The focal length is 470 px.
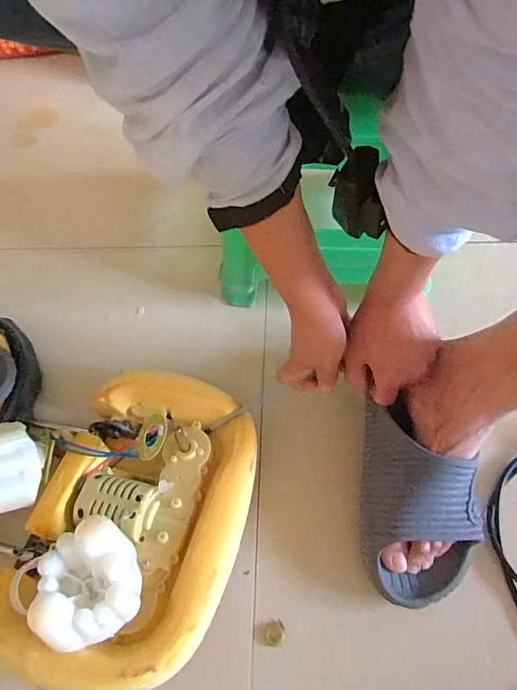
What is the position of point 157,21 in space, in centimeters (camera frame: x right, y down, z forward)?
(-4.8, -15.3, 22.3)

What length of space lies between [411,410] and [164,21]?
369 millimetres

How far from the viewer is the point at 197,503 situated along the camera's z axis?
46.3cm

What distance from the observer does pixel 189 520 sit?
1.481 feet

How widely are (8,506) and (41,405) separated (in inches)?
6.63

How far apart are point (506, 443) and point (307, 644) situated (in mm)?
290

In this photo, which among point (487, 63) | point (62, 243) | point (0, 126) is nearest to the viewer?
point (487, 63)

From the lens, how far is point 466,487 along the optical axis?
0.440m

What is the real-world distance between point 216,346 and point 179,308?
3.25 inches

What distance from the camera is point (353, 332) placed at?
43.2 cm

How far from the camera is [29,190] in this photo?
861 millimetres

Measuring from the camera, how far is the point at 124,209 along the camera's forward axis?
2.766 ft

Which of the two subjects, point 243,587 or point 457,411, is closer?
point 457,411

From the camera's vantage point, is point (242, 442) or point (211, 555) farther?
point (242, 442)

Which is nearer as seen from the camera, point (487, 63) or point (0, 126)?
point (487, 63)

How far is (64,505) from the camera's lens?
453 mm

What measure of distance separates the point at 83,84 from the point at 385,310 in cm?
94.3

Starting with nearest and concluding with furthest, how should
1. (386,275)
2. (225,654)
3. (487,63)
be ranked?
(487,63) < (386,275) < (225,654)

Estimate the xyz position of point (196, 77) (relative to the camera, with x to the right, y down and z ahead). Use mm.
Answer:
(-32, -137, 242)

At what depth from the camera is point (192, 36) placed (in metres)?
0.233

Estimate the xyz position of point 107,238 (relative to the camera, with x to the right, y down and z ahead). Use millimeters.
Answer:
(-255, -180, 797)

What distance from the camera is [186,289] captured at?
67.4 cm

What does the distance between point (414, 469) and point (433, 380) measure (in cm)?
8.4
